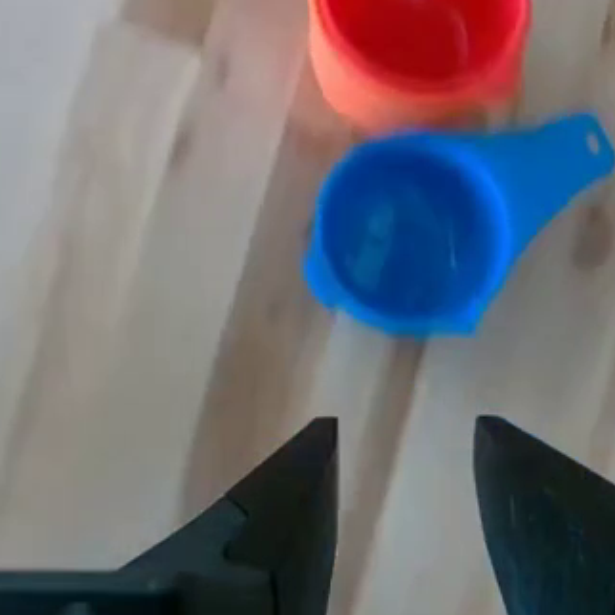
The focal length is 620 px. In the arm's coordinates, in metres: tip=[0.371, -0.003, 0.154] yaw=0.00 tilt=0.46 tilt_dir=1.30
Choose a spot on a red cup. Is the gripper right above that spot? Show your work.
Red cup: at (415, 48)
Spot straight below the gripper: (333, 419)
Gap right in the image ≈ 0.035 m
Gap up in the image ≈ 0.166 m
Image right, in the arm's axes = (cos(yaw), sin(yaw)) = (cos(0.00), sin(0.00)) = (1.000, 0.000)
Image up, in the arm's axes = (-sin(yaw), cos(yaw)) = (0.000, 1.000)
Move = gap right * image right + gap up * image up = 0.035 * (1.000, 0.000) + 0.166 * (0.000, 1.000) = (0.035, 0.166) m
Goal = tip + move = (0.371, -0.003) + (0.035, 0.166) = (0.406, 0.163) m
Length of the move = sqrt(0.035^2 + 0.166^2) = 0.170 m
Lined up (within 0.02 m)? 0.170 >= 0.02, so no
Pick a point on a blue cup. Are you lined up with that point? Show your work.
Blue cup: at (440, 201)
Spot straight below the gripper: (333, 419)
Gap right in the image ≈ 0.044 m
Gap up in the image ≈ 0.094 m
Image right, in the arm's axes = (cos(yaw), sin(yaw)) = (cos(0.00), sin(0.00)) = (1.000, 0.000)
Image up, in the arm's axes = (-sin(yaw), cos(yaw)) = (0.000, 1.000)
Move = gap right * image right + gap up * image up = 0.044 * (1.000, 0.000) + 0.094 * (0.000, 1.000) = (0.044, 0.094) m
Goal = tip + move = (0.371, -0.003) + (0.044, 0.094) = (0.415, 0.091) m
Length of the move = sqrt(0.044^2 + 0.094^2) = 0.104 m
Lined up (within 0.02 m)? 0.104 >= 0.02, so no
